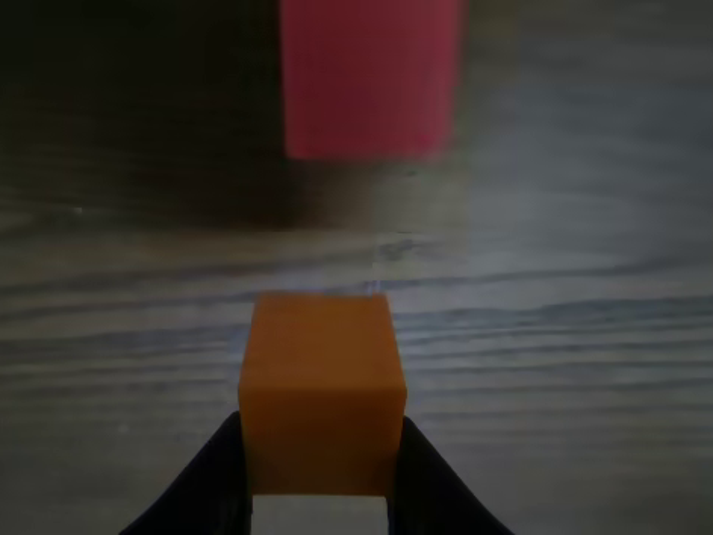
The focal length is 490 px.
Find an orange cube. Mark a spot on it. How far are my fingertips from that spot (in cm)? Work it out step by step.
Where the fingertips would meet: pixel (314, 445), depth ~ 9.6 cm
Orange cube: pixel (321, 378), depth ~ 8.3 cm
Ahead = object depth - fingertip depth = 8.3 - 9.6 = -1.3 cm
Right of the fingertips ~ 0.1 cm
Down from the fingertips ~ -1.6 cm
Distance = sqrt(ahead**2 + right**2 + down**2) = sqrt((-1.3)**2 + 0.1**2 + (-1.6)**2) = 2.1 cm
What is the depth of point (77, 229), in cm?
14.2
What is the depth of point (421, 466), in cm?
7.6
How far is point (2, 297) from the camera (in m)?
0.152
